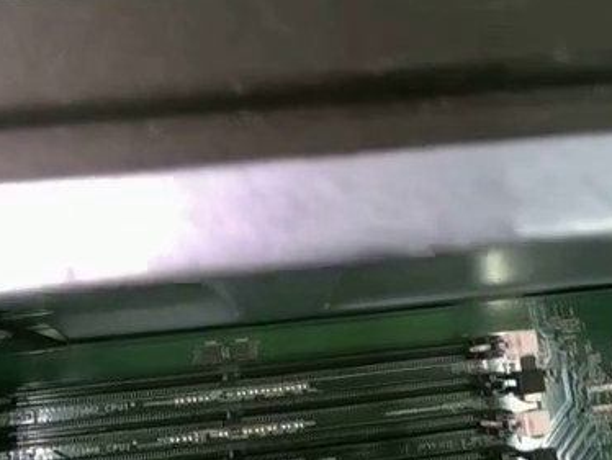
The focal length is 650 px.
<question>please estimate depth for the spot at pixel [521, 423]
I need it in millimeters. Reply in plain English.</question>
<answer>The camera is separated from the spot at pixel [521, 423] by 166 millimeters.</answer>
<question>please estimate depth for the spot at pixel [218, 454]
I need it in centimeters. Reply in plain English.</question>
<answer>The camera sees the spot at pixel [218, 454] at a depth of 18 centimeters.</answer>
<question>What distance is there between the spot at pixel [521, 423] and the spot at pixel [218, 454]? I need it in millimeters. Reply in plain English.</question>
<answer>Measured in 3D, the distance from the spot at pixel [521, 423] to the spot at pixel [218, 454] is 81 millimeters.</answer>
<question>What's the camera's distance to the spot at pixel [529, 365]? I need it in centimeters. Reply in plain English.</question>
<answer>The spot at pixel [529, 365] sits 17 centimeters from the camera.</answer>
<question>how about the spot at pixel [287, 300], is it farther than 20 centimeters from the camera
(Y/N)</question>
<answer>N.</answer>
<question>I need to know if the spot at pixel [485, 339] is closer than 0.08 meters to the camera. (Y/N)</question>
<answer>N.</answer>
